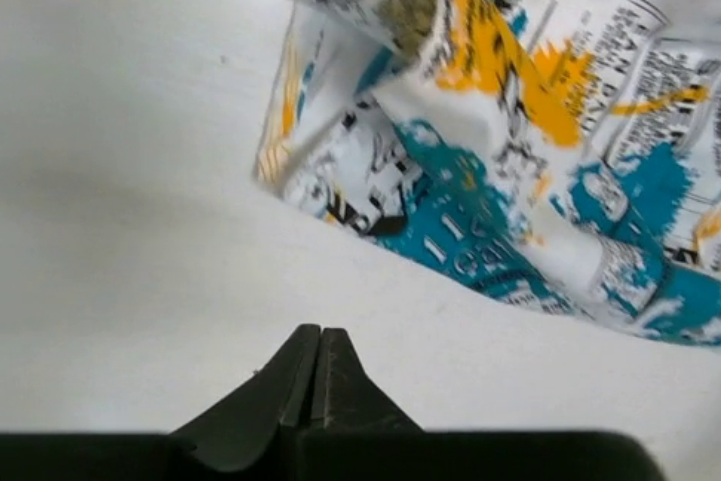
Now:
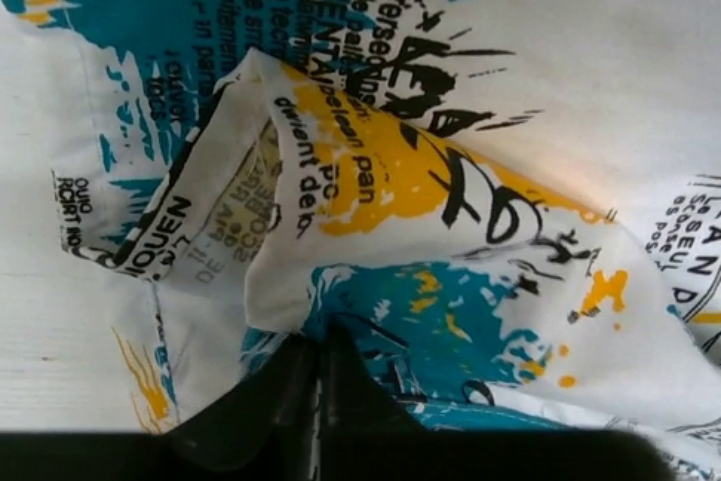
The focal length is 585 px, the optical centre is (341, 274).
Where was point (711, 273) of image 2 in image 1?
[625, 74]
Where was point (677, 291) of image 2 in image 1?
[606, 87]
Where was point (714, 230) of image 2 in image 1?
[630, 42]
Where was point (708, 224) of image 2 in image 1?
[628, 36]
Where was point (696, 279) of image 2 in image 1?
[617, 77]
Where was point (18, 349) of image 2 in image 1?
[212, 43]
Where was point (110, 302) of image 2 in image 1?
[297, 11]
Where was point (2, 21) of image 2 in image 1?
out of view
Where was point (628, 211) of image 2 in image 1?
[596, 13]
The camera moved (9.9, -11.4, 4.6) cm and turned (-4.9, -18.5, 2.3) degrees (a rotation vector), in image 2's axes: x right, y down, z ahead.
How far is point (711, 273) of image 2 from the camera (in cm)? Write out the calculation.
In image 1: (625, 74)
Lens distortion: small
Corrected for the turn = (625, 74) rotated by (4.9, 18.5, -2.3) degrees = (921, -66)
Disparity in y = -66 - 273 = -339 px
Pixels from centre = -66 - 274 = -340 px
Depth = (focal length * move down - pixels from centre * move ahead) / disparity = (585 * (-11.4) - (-340) * 4.6) / (-339) = (-6669 - (-1564)) / (-339) = -5105 / (-339) = 15.1 cm
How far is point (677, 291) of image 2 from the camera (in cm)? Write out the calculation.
In image 1: (606, 87)
Lens distortion: small
Corrected for the turn = (606, 87) rotated by (4.9, 18.5, -2.3) degrees = (890, -43)
Disparity in y = -43 - 291 = -334 px
Pixels from centre = -43 - 274 = -317 px
Depth = (focal length * move down - pixels from centre * move ahead) / disparity = (585 * (-11.4) - (-317) * 4.6) / (-334) = (-6669 - (-1458.2)) / (-334) = -5210.8 / (-334) = 15.6 cm
